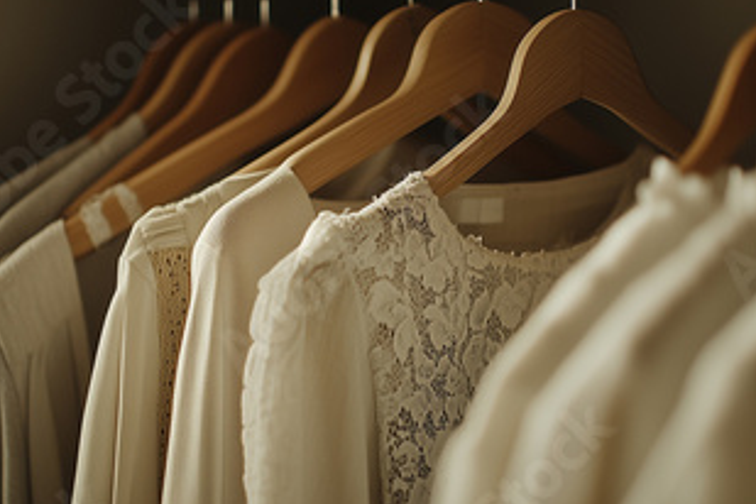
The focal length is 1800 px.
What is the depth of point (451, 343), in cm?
121.9
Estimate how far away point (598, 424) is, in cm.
91.5
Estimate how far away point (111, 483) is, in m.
1.25
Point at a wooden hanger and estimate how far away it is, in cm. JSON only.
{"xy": [250, 128], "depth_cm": 132.5}
